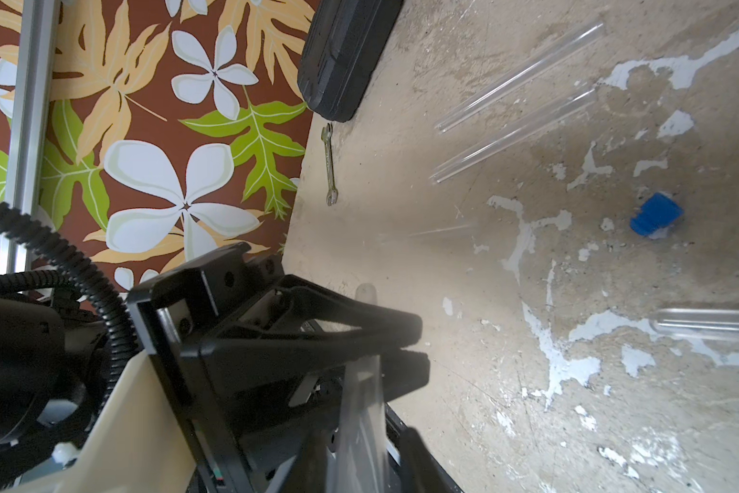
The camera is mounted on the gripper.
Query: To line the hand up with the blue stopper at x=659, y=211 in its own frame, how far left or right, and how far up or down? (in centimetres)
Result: Right 16.3 centimetres, up 3.3 centimetres
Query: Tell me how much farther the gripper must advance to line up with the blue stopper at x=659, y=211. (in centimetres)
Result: 10.8 centimetres
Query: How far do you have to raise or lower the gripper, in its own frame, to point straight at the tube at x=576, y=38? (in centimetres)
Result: Up 12.0 centimetres
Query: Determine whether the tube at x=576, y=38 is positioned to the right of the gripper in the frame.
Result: Yes
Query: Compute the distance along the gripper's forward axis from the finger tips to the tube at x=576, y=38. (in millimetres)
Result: 218 millimetres
